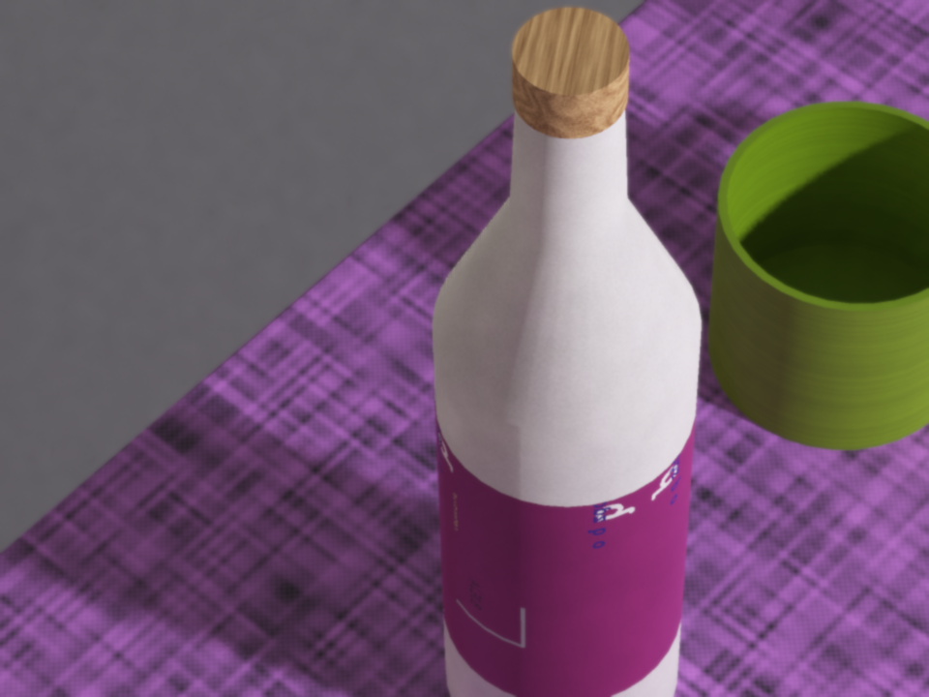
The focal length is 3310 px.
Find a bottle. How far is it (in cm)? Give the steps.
Pixel: (565, 401)
Opposite edges: (434, 351), (699, 351)
Apparent size = 699 - 434 = 265 px
True size ≈ 7.4 cm
Distance = focal length * true size / apparent size = 3310 * 7.4 / 265 = 92.4 cm
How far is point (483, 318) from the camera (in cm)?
90.6
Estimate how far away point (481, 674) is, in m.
1.033
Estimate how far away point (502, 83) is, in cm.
237.5
